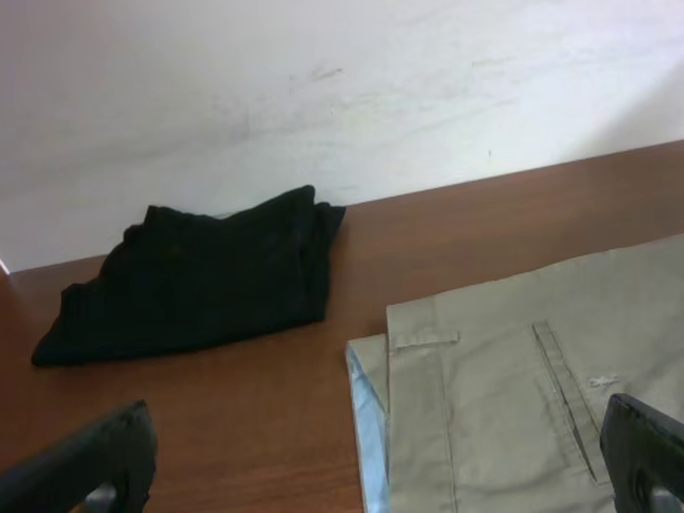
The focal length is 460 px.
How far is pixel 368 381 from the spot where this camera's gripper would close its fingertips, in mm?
260

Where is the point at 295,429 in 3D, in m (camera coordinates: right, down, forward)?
(-0.032, 0.121, 0.326)

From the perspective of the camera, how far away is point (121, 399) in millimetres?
404

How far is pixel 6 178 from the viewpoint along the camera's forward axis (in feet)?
2.118

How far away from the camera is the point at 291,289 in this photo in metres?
0.445

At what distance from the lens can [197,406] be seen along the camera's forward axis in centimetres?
37.3

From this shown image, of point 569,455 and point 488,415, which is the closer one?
point 569,455

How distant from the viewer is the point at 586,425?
0.868 feet

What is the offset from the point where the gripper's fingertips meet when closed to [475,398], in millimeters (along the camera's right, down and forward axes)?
(83, 62, 211)

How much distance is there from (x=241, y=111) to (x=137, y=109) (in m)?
0.127

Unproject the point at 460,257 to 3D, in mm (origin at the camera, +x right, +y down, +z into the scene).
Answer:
(123, 1, 467)

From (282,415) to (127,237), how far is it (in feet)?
1.370

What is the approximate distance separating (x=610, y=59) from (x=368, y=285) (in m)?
0.406

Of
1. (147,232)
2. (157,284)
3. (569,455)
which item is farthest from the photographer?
(147,232)

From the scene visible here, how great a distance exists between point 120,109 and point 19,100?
0.119 metres

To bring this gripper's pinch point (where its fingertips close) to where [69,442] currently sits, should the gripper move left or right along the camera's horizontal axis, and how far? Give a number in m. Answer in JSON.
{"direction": "left", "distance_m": 0.051}

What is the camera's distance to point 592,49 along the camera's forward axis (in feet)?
1.726

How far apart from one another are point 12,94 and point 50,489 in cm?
67.1

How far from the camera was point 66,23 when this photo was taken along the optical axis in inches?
21.59

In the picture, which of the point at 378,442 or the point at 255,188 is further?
the point at 255,188

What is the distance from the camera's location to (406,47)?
0.539 m

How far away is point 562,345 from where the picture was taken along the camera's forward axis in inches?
12.74

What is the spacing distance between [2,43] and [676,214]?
0.762m

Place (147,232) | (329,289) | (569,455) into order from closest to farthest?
(569,455) → (329,289) → (147,232)

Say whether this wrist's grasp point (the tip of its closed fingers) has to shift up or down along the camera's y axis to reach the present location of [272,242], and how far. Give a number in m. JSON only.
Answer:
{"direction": "up", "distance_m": 0.049}

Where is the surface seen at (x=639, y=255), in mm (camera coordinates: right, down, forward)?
(265, -1, 389)

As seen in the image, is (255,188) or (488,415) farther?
(255,188)
